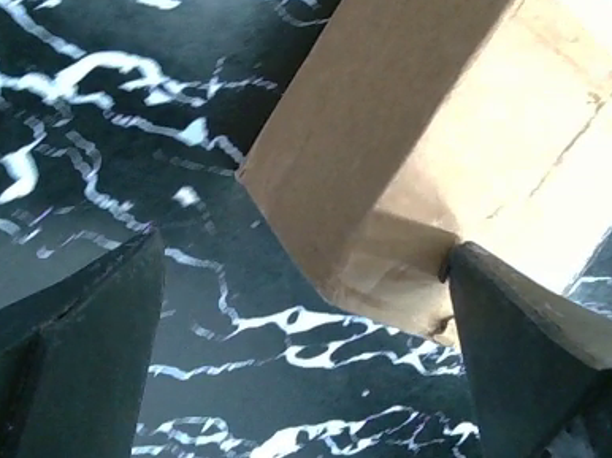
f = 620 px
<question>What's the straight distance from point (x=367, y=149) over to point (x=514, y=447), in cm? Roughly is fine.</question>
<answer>7</answer>
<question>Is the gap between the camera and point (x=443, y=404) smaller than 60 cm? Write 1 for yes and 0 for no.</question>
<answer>1</answer>
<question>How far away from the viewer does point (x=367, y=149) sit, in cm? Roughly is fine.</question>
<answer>14</answer>
